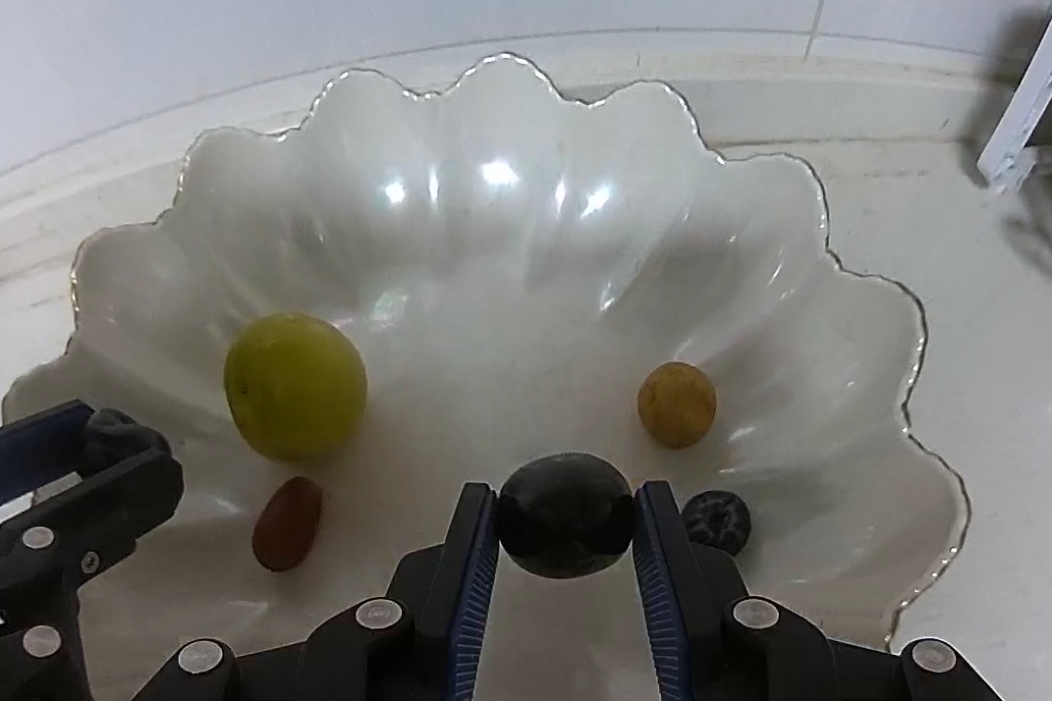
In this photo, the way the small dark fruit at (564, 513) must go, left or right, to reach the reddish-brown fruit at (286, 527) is left.
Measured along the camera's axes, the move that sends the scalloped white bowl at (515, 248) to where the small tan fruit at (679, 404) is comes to 5.6 cm right, 5.7 cm down and 5.0 cm back.
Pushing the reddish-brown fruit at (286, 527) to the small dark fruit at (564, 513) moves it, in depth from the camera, closer
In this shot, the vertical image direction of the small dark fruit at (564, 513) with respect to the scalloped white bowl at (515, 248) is down.
